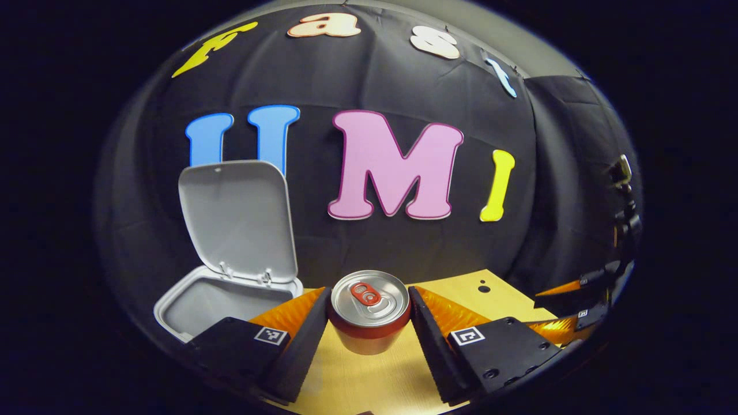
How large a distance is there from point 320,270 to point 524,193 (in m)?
0.861

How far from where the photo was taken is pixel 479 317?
7.9cm

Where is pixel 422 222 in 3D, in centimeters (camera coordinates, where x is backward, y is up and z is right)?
(-53.6, -3.1, 16.0)

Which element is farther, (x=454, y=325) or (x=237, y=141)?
(x=237, y=141)

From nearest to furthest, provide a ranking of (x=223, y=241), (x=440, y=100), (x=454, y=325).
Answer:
(x=454, y=325) < (x=223, y=241) < (x=440, y=100)

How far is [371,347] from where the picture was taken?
0.112m

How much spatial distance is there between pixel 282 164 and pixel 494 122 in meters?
0.683

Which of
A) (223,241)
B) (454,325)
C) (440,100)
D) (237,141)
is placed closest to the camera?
(454,325)

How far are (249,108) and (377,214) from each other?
0.481 m

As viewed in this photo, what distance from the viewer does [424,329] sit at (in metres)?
0.086

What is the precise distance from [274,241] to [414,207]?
38.4 centimetres

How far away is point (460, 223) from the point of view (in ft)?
1.856

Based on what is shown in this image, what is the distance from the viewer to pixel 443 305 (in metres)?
0.103

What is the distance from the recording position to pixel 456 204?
0.534 m

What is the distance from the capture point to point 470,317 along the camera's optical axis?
81 mm

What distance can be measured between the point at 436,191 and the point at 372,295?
1.482 ft

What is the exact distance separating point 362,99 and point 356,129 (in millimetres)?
99

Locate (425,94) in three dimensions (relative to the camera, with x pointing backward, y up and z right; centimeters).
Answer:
(-40.4, 38.2, 15.8)

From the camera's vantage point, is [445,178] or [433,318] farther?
[445,178]

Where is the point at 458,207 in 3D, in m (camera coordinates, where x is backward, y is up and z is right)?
(-0.539, 0.019, 0.284)

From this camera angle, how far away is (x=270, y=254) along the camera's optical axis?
0.239m

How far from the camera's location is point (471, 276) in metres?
0.690

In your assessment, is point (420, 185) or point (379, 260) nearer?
point (420, 185)
